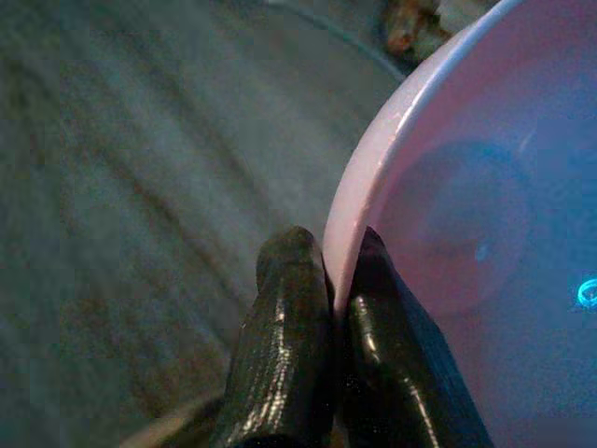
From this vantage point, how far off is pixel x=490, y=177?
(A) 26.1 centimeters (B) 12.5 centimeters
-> (B)
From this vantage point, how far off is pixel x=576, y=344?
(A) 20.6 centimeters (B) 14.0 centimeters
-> (B)
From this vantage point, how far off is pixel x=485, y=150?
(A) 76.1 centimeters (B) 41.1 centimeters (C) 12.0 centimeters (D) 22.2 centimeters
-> (C)
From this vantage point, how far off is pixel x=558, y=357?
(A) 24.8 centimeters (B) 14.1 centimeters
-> (B)
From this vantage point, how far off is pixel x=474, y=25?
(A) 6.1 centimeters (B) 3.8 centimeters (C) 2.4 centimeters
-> (A)
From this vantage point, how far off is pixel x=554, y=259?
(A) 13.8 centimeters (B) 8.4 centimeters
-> (A)
